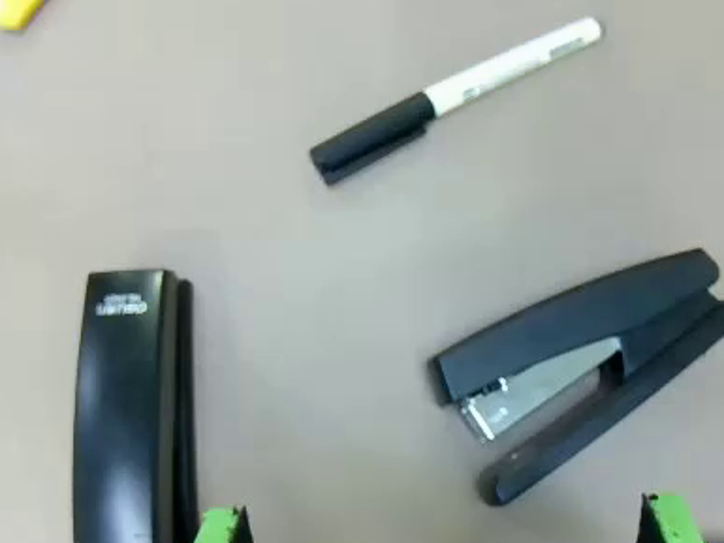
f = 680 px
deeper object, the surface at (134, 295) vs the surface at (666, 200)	the surface at (666, 200)
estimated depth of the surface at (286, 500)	23 cm
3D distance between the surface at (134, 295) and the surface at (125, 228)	5 cm
